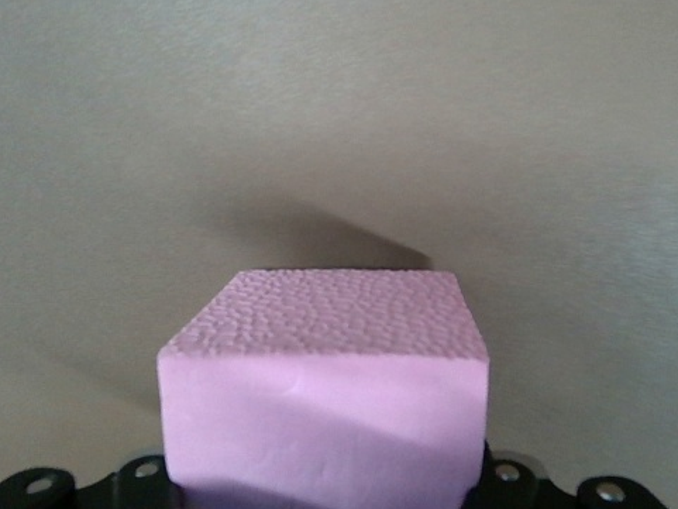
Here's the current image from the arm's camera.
### What depth would a depth sensor at the camera report for the surface at (123,61)? Round it. Use a full sentence.
The surface at (123,61) has a depth from the camera of 16cm.

### I want to know how far the surface at (464,209) is from the camera. Round it. Use a full sentence.
From the look of it, the surface at (464,209) is 16cm from the camera.

### Say which is more distant from the camera: the surface at (348,418) or the surface at (571,403). Use a full sentence.
From the camera's viewpoint, the farther of the surface at (348,418) and the surface at (571,403) is the surface at (571,403).

### What distance separates the surface at (85,317) from the camera? Round it. Use a full sentence.
From the look of it, the surface at (85,317) is 18cm from the camera.

### 9cm — is the surface at (24,160) closer than that to the camera? (yes/no)
No

### Determine the distance from the surface at (571,403) to the surface at (464,209). Round it. Use a full sentence.
A string stretched from the surface at (571,403) to the surface at (464,209) would measure 7cm.

